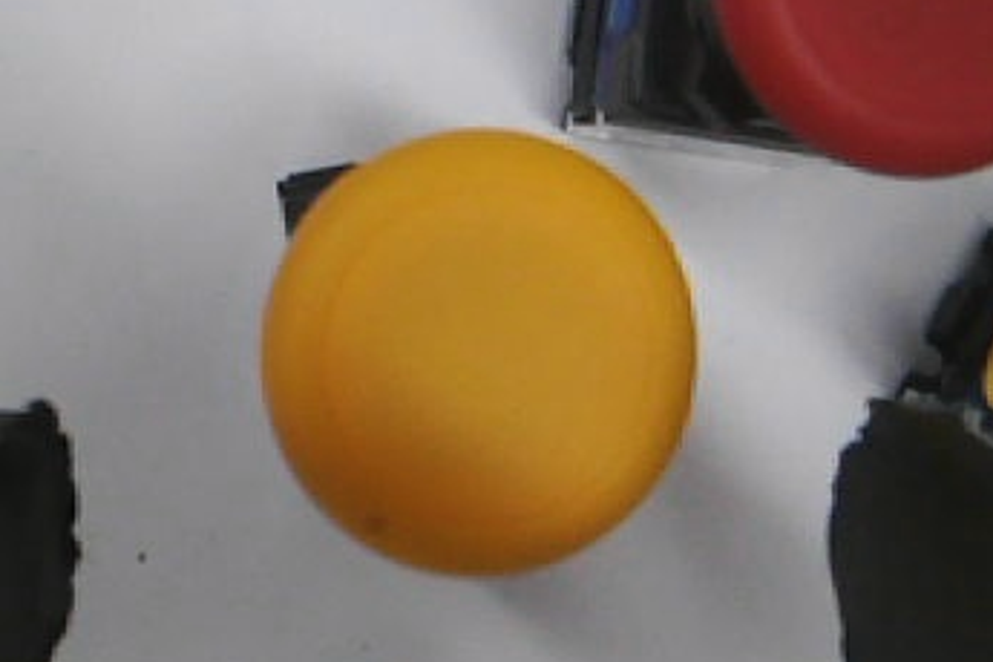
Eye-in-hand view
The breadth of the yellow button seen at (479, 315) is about 4 centimeters.
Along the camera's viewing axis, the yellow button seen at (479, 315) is 12 centimeters out.
